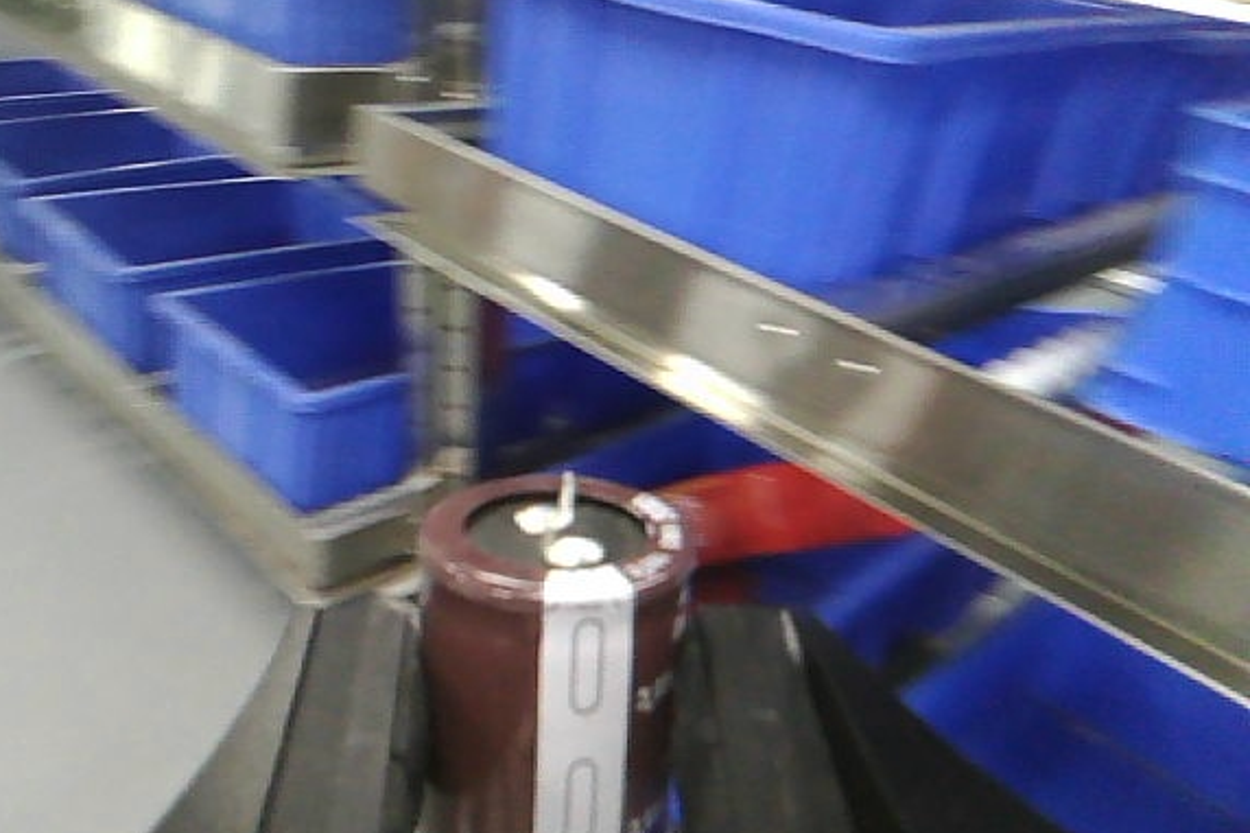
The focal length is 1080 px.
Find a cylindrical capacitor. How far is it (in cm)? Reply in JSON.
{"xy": [553, 580], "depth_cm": 10.8}
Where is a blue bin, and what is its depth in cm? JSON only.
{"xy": [315, 440], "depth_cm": 125.3}
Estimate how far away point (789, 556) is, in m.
1.28
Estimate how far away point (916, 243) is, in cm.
70.4
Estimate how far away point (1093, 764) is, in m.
1.02
